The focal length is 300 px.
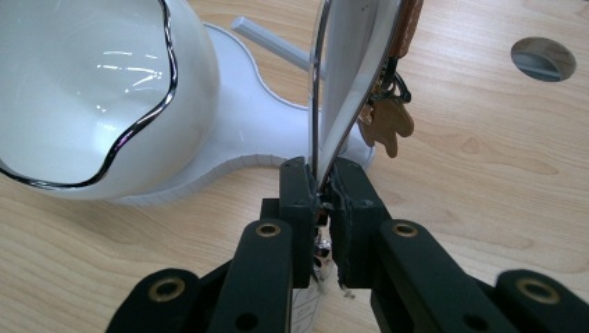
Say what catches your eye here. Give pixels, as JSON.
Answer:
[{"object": "thin silver band", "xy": [327, 104]}]

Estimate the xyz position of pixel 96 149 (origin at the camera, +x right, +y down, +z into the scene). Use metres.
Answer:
(-0.137, -0.012, 0.209)

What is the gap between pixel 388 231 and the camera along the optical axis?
0.074m

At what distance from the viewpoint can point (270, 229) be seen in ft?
0.244

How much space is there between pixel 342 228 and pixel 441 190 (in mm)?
150

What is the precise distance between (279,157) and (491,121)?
0.163 meters

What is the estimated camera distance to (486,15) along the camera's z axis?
0.899 ft

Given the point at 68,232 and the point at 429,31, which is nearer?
the point at 68,232

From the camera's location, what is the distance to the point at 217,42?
0.838ft

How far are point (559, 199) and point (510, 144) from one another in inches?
1.82

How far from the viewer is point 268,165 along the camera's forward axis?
0.220 meters

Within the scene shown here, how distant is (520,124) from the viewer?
8.90 inches

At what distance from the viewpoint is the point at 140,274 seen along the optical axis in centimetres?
19.2

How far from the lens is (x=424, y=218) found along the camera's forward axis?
0.654 ft

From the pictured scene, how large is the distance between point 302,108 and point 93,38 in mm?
144

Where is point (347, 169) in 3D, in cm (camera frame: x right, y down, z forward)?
(1.8, 0.1, 10.2)

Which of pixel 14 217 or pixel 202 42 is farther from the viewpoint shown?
pixel 14 217

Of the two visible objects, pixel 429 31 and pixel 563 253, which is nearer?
pixel 563 253
